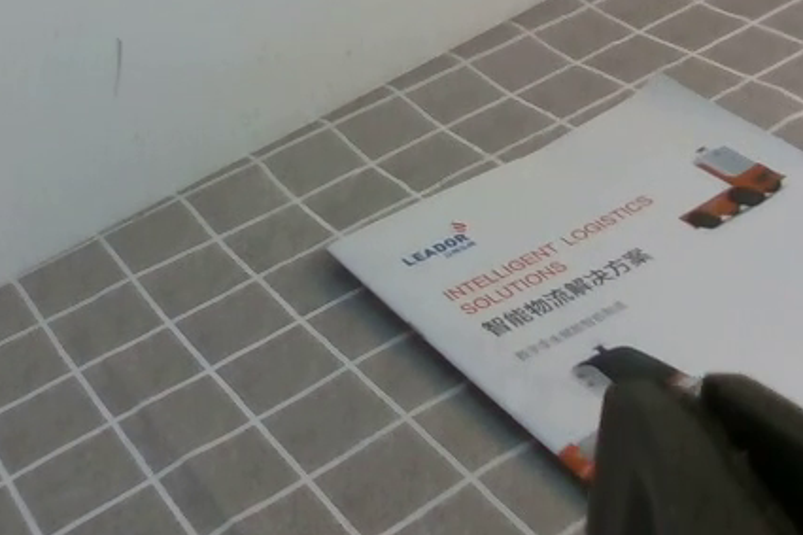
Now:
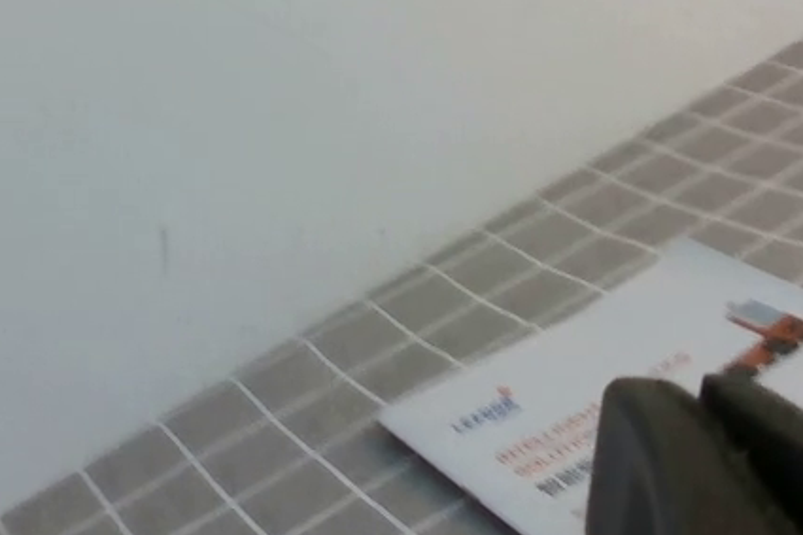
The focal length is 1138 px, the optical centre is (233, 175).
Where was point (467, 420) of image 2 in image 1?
[418, 254]
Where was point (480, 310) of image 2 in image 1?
[442, 139]
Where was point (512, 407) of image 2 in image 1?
[466, 243]
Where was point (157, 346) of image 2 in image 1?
[101, 159]
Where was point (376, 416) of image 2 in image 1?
[326, 245]
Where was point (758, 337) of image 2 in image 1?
[725, 185]
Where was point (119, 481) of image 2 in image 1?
[54, 294]
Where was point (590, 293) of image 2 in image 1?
[557, 128]
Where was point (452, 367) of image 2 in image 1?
[407, 197]
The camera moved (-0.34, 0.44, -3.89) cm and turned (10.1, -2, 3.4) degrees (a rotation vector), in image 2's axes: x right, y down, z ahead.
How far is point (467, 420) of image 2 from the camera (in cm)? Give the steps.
In image 1: (418, 254)
Lens distortion: small
With the camera's turn undone = (418, 254) rotated by (-10.1, 2, -3.4) degrees = (475, 448)
Shift in y = 448 - 420 = 28 px
Pixels from centre = 448 - 175 = 273 px
Depth = (focal length · move down - pixels from centre · move ahead) / shift = (1138 · 0.44 - 273 · (-3.89)) / 28 = (500.72 - (-1061.97)) / 28 = 1562.69 / 28 = 55.8 cm
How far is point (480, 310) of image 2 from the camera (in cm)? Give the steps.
In image 1: (442, 139)
Lens distortion: small
With the camera's turn undone = (442, 139) rotated by (-10.1, 2, -3.4) degrees = (489, 327)
Shift in y = 327 - 310 = 17 px
Pixels from centre = 327 - 175 = 152 px
Depth = (focal length · move down - pixels from centre · move ahead) / shift = (1138 · 0.44 - 152 · (-3.89)) / 17 = (500.72 - (-591.28)) / 17 = 1092 / 17 = 64.2 cm
